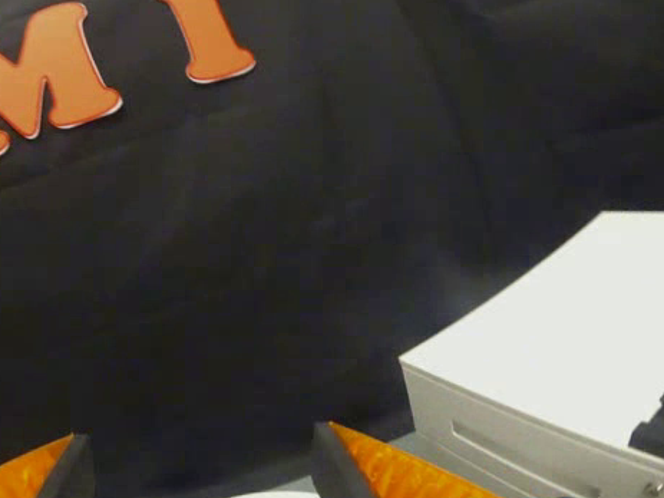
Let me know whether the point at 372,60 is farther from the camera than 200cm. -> no
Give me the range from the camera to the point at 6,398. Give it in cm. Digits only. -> 92.6
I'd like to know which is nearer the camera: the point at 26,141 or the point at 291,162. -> point at 26,141
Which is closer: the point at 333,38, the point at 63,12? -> point at 63,12
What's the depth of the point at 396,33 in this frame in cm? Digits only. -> 118.7
